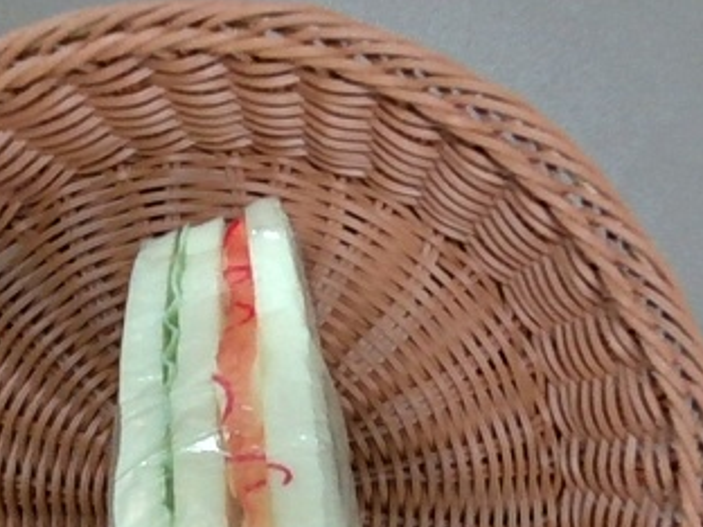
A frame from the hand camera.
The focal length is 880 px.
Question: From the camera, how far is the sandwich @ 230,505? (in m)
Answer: 0.19

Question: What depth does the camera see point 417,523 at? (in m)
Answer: 0.28

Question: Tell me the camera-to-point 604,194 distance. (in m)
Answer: 0.23

